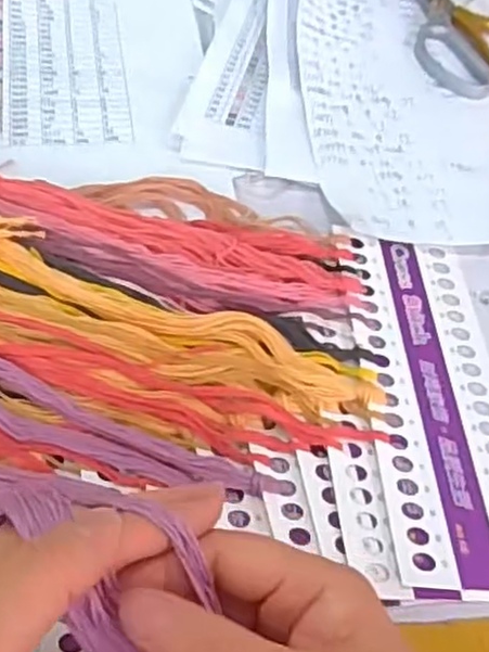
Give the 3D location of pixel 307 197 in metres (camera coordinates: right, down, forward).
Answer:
(0.041, -0.088, 0.540)

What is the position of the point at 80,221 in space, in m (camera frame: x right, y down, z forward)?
(-0.103, -0.065, 0.470)

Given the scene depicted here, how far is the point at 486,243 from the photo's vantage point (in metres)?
0.536

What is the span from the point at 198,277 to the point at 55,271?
0.085 meters

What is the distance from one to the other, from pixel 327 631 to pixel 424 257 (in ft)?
1.050

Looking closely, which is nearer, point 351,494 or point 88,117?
point 351,494

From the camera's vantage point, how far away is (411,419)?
1.420 feet

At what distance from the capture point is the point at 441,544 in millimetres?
390

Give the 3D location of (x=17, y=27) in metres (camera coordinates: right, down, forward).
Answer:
(-0.187, -0.245, 0.616)

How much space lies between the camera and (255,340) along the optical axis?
43.1 cm

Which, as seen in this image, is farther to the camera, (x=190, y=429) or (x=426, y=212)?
(x=426, y=212)

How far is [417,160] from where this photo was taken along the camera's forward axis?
579 millimetres

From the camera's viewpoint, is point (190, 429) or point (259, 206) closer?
point (190, 429)

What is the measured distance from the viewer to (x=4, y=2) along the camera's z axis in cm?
62.2

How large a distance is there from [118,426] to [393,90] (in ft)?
1.261

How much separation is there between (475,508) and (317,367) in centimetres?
10.8

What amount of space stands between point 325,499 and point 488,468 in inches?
3.76

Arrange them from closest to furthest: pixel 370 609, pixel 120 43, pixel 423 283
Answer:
pixel 370 609
pixel 423 283
pixel 120 43

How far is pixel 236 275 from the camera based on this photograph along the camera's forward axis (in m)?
0.463

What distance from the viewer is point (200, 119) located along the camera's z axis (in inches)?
22.44

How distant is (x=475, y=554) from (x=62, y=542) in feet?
0.799

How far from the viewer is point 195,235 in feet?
1.564

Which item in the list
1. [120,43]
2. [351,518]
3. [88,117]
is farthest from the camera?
[120,43]
